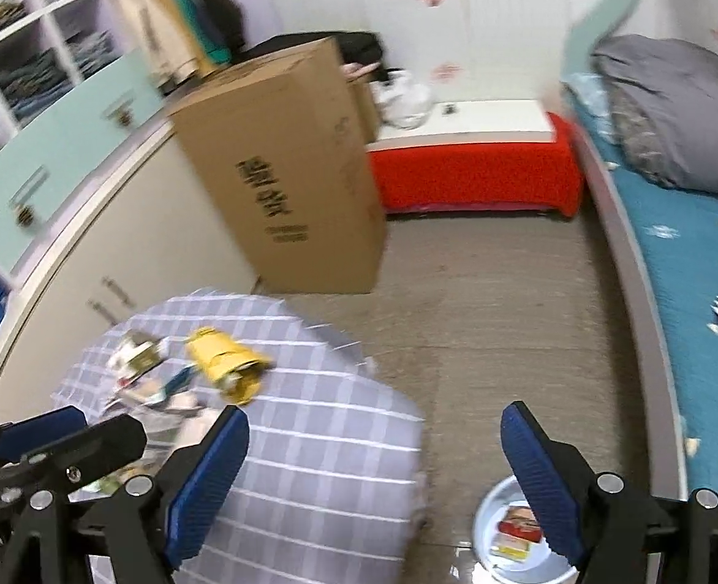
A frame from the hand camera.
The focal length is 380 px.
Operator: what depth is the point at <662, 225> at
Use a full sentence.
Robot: The distance between the camera and the point at <662, 225> comes out to 0.696 m.
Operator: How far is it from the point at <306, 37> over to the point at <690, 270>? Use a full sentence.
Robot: The 3D distance between the point at <306, 37> and the point at <690, 270> comes to 1.444 m.
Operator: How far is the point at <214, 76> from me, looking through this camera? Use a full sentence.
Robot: Measured from the camera, the point at <214, 76> is 1.020 m away.
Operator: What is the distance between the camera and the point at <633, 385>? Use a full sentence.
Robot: The point at <633, 385> appears at a camera distance of 0.871 m.
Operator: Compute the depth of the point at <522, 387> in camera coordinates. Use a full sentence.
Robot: From the viewpoint of this photo, the point at <522, 387> is 0.991 m away.
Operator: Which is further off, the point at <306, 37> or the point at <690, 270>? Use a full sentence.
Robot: Out of the point at <306, 37> and the point at <690, 270>, the one further from the camera is the point at <306, 37>.
